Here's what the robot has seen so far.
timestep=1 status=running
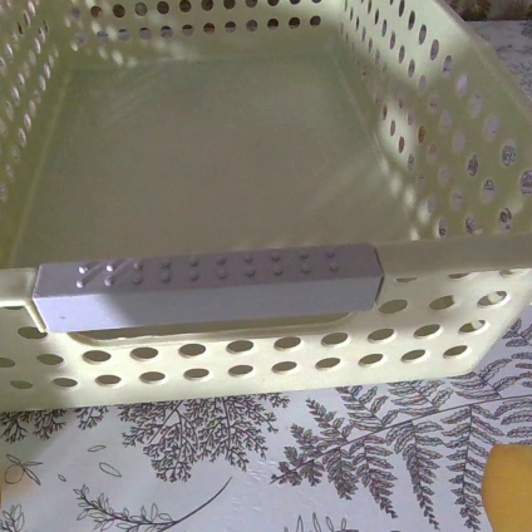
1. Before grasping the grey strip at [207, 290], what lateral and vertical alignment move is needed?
Left: 0.7 cm / up: 2.5 cm.
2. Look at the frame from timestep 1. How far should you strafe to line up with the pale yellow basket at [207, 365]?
Left: 0.9 cm.
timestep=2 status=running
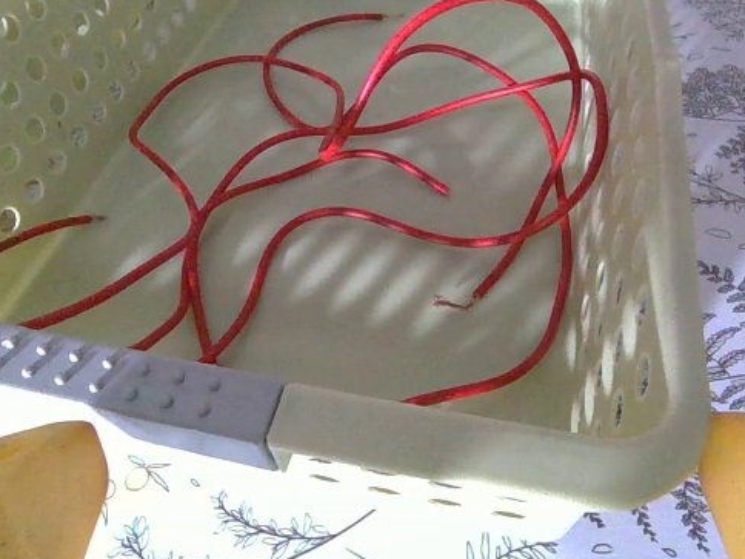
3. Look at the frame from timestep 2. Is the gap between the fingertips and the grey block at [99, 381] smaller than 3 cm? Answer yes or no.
No.
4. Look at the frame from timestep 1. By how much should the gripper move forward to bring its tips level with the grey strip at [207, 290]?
Around 2.9 cm.
